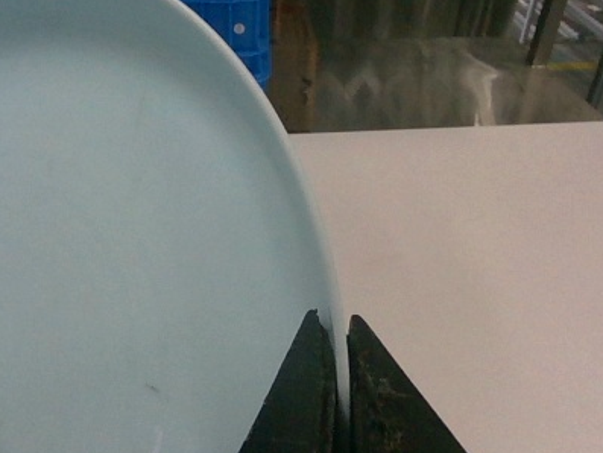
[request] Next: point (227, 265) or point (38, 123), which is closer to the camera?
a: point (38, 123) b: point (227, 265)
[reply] b
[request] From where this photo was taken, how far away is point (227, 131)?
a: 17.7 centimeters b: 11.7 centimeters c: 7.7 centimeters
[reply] b
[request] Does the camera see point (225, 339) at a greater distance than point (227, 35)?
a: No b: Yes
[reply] a
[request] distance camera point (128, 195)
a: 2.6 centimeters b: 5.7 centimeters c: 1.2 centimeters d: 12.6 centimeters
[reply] d
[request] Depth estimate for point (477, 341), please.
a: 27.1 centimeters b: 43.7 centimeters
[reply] b
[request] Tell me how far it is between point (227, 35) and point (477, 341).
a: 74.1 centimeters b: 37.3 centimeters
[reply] b
